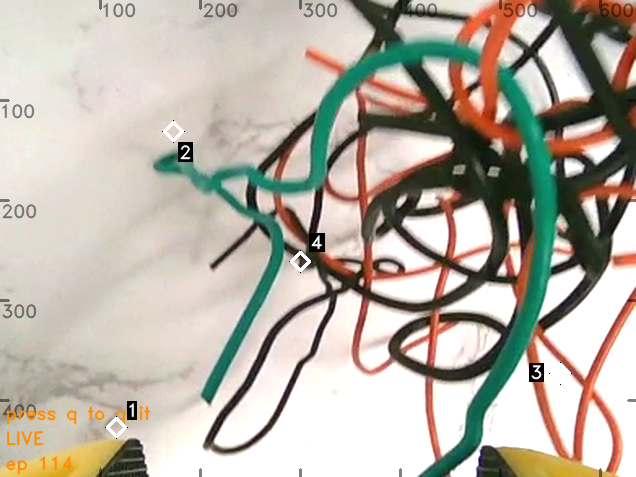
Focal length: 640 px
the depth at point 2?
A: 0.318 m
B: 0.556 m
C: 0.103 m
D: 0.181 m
D
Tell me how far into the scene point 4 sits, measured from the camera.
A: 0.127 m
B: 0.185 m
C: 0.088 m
B
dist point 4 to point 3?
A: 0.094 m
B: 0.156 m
A
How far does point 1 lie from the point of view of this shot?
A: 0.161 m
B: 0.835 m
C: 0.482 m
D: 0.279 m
A
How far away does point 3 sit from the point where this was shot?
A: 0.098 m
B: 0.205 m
B
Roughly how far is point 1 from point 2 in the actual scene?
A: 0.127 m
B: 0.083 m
B
